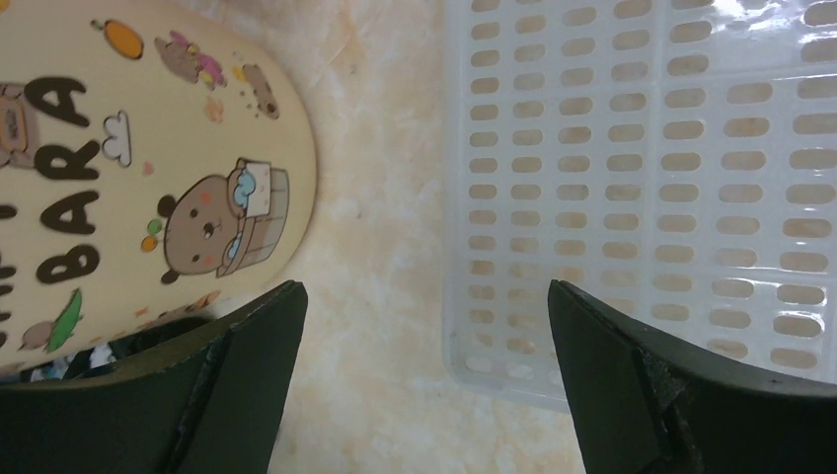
Give the along-axis distance from the fingertip plane to the white basket @ (644, 109).
Answer:
111 millimetres
Give me the side offset to the white basket @ (644, 109), measured from the fingertips.
Answer:
Right: 113 millimetres
